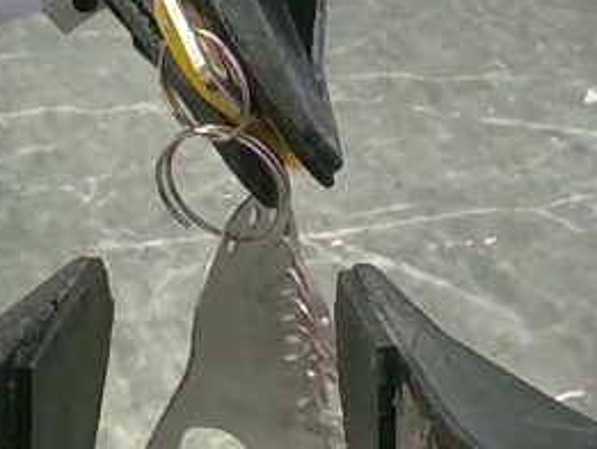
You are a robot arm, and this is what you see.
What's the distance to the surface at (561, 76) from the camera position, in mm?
574 mm.
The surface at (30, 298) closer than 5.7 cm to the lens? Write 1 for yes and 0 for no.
0
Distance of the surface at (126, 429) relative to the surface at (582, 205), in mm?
267 mm.
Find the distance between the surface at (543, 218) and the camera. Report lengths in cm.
49.3 cm.
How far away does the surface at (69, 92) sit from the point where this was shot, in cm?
65.1 cm.
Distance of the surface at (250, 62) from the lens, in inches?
5.7 in.
